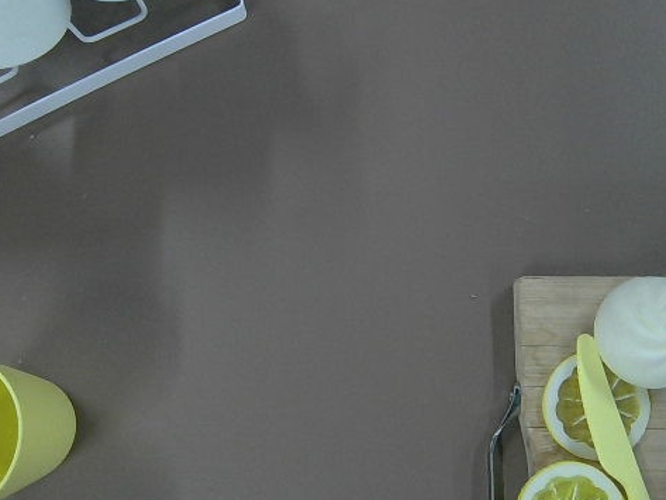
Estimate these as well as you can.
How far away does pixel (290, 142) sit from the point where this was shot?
41.0 centimetres
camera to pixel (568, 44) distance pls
41.8 centimetres
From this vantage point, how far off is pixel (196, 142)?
41.3 centimetres
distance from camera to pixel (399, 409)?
37.1 centimetres
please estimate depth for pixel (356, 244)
39.4 centimetres
